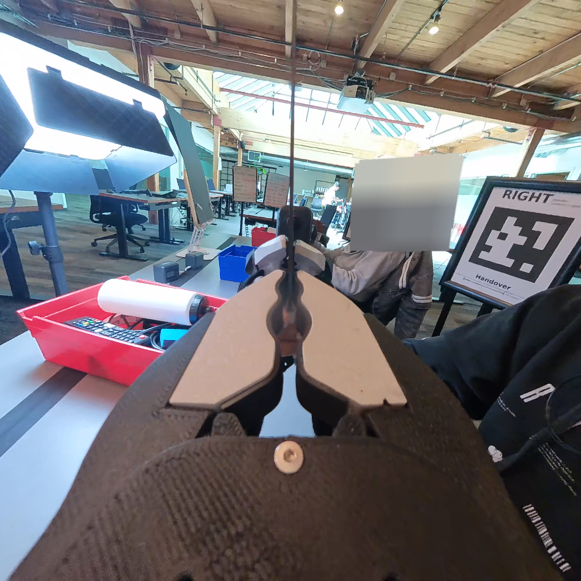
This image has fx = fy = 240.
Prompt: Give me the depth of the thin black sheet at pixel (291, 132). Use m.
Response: The thin black sheet at pixel (291, 132) sits about 0.210 metres away.

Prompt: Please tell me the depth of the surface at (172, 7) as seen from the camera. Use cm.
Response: I'd say 366.9 centimetres.

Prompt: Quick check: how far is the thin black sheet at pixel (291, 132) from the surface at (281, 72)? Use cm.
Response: Somewhere around 541.2 centimetres.

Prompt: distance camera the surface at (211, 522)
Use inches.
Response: The camera is 1.6 inches from the surface at (211, 522).

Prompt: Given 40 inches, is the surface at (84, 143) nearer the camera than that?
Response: Yes.

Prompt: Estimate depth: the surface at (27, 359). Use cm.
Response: Somewhere near 43.8 centimetres.

